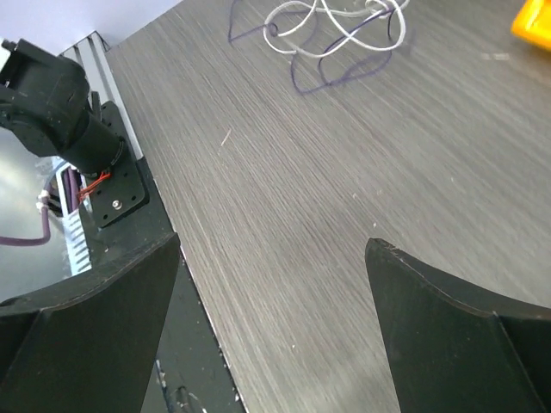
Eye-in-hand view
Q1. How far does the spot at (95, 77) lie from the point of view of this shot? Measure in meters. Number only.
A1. 0.533

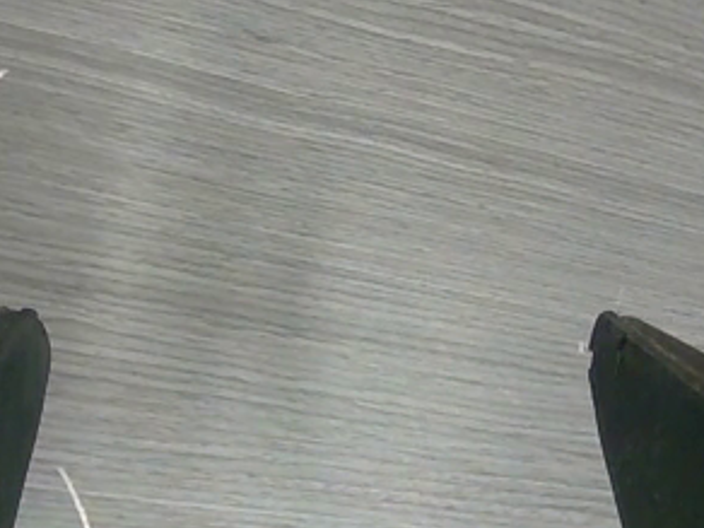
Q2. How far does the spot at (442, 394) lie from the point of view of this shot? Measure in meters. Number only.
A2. 0.306

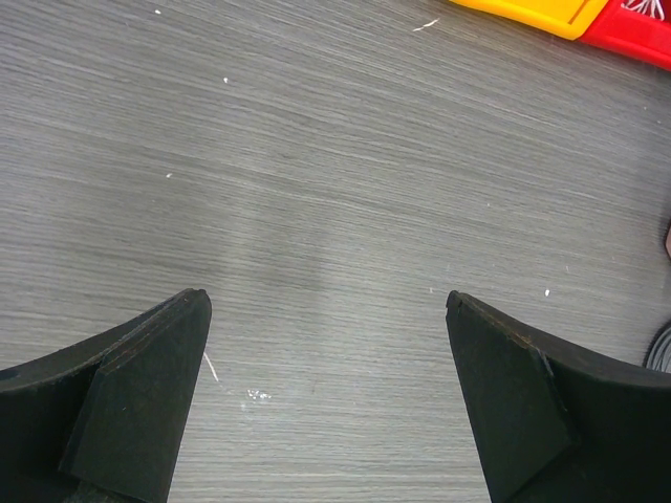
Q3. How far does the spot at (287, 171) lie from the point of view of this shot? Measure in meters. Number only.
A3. 0.281

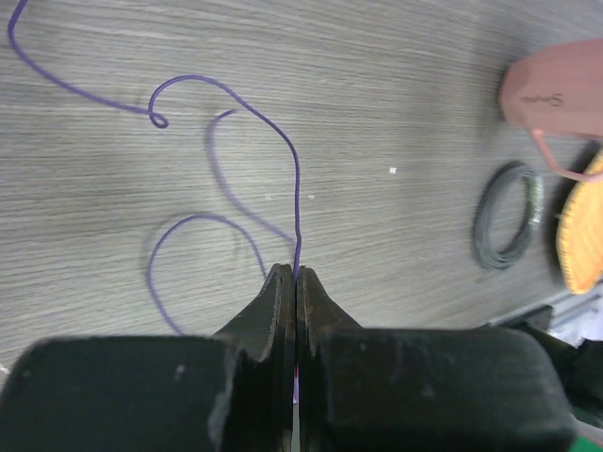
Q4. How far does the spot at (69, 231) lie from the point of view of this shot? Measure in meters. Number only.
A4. 0.185

